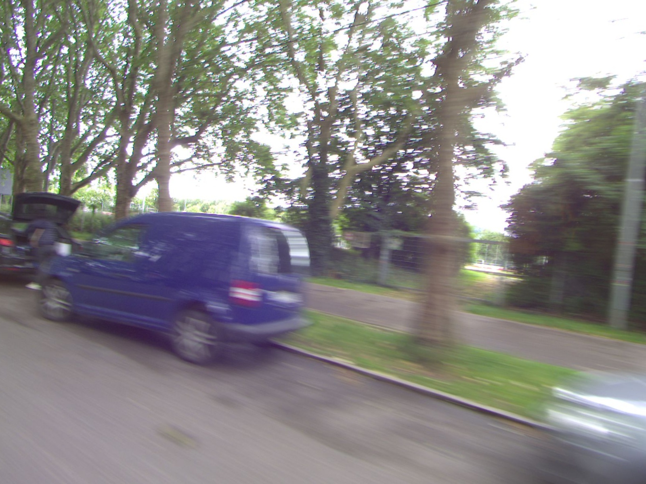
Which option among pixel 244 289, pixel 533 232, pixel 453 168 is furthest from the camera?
pixel 533 232

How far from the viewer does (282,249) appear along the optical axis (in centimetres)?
578

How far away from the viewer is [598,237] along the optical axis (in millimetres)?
12013

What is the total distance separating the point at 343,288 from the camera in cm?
1347

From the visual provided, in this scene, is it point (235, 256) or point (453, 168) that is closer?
point (235, 256)

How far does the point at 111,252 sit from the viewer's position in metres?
5.96

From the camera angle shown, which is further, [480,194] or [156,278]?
[480,194]

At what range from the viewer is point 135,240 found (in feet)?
18.0

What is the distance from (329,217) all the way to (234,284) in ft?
39.0

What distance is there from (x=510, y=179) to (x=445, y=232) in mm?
8045

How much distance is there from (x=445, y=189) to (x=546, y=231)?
8.44 m

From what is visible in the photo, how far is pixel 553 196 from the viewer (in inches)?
506

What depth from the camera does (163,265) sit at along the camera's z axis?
203 inches

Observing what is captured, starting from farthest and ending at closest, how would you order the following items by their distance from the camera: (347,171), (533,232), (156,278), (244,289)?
(347,171) > (533,232) > (156,278) > (244,289)

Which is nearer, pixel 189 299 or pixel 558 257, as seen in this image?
pixel 189 299

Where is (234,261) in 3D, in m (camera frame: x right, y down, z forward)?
(-1.05, 0.22, 4.80)

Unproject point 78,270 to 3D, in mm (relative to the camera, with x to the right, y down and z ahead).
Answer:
(-3509, 389, 5837)

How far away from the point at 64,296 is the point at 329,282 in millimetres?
9697

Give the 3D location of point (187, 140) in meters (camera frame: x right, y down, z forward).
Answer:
(-8.24, -5.95, 24.68)

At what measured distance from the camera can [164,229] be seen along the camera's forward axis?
17.7 ft

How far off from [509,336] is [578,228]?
25.6 feet

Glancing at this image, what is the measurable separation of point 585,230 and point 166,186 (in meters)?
12.3

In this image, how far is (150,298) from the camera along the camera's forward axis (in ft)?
17.2
